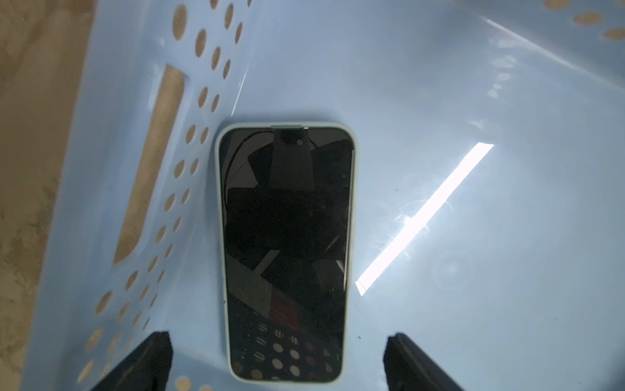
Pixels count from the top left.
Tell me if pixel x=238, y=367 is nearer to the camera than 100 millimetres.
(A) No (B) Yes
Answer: (A)
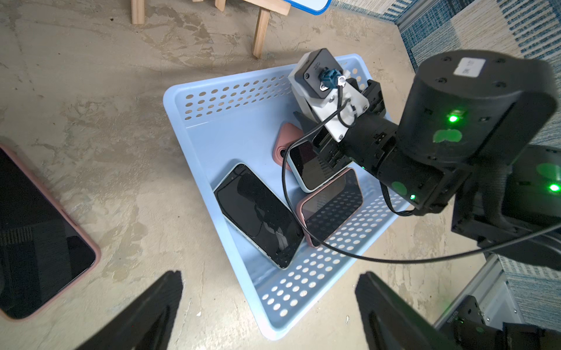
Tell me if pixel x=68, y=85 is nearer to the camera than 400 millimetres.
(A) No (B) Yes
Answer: (B)
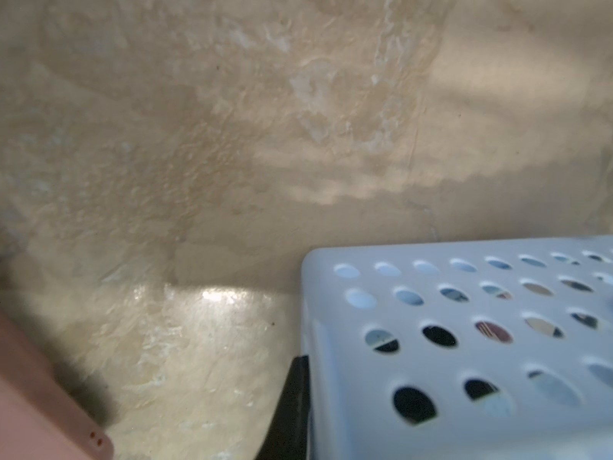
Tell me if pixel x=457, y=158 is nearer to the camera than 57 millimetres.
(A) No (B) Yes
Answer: (A)
